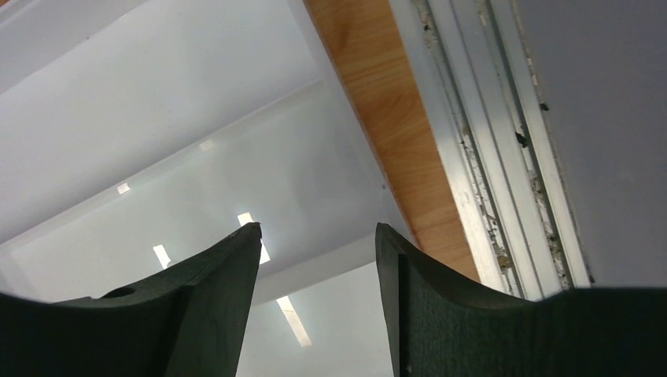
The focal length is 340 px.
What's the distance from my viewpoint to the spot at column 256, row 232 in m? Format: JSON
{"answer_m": 0.141}

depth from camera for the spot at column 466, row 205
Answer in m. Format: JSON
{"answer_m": 0.182}

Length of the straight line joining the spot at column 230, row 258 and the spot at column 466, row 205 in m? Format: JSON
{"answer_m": 0.131}

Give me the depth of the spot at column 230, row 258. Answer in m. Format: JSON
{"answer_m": 0.103}

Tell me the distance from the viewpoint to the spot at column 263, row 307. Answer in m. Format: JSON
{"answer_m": 0.204}

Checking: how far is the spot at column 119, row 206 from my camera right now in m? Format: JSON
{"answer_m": 0.194}

